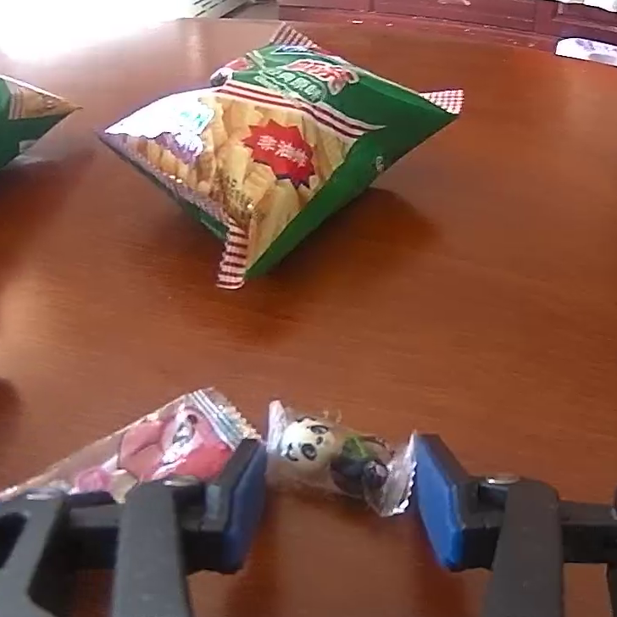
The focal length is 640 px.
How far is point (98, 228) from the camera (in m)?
0.281
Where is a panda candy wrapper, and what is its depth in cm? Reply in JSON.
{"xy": [312, 448], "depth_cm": 15.5}
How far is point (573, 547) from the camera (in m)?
0.086
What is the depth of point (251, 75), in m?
0.249
